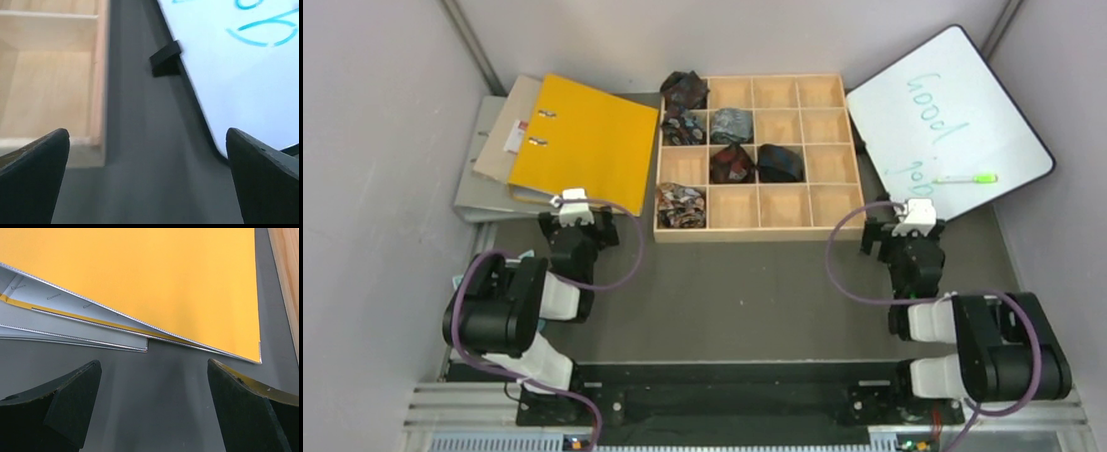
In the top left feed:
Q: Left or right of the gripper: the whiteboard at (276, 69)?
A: Right.
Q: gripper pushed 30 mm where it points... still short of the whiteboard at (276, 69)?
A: Yes.
